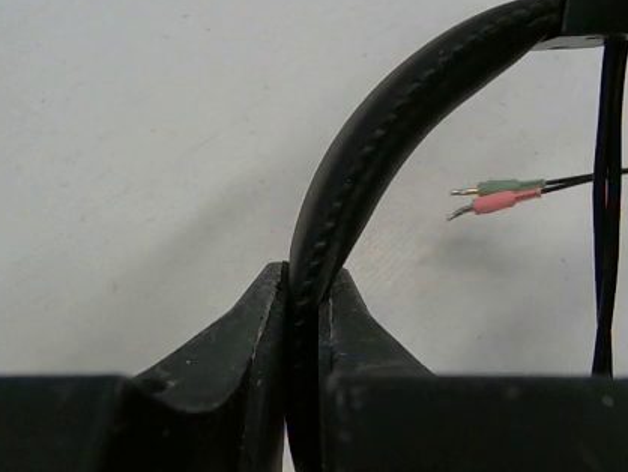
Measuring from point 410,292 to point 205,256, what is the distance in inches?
4.49

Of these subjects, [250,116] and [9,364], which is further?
[250,116]

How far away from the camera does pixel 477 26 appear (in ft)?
0.395

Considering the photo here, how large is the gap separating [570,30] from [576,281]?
245 mm

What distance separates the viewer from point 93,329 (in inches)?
11.96

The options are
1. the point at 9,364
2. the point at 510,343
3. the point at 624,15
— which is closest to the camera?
the point at 624,15

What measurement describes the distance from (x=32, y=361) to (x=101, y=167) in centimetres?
10.8

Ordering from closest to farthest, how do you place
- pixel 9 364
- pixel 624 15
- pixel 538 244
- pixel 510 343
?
pixel 624 15 < pixel 9 364 < pixel 510 343 < pixel 538 244

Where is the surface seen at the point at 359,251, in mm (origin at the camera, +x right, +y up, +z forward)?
(26, -9, 330)

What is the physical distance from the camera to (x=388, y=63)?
372 millimetres

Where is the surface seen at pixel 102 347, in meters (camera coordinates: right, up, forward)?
(-0.106, -0.056, 0.301)

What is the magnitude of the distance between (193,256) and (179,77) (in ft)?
0.371

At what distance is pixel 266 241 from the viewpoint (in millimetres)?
327

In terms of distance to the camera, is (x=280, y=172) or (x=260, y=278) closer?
(x=260, y=278)

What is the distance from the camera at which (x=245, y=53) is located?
36.5 cm

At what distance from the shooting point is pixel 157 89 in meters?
0.351

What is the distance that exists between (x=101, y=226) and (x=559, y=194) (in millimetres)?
267

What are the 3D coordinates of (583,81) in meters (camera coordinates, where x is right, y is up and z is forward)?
(0.180, 0.103, 0.382)

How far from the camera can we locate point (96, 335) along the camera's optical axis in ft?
0.994

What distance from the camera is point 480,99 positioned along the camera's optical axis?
1.214 ft

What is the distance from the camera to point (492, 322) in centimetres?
32.4

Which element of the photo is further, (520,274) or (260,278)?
(520,274)

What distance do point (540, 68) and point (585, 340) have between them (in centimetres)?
17.9
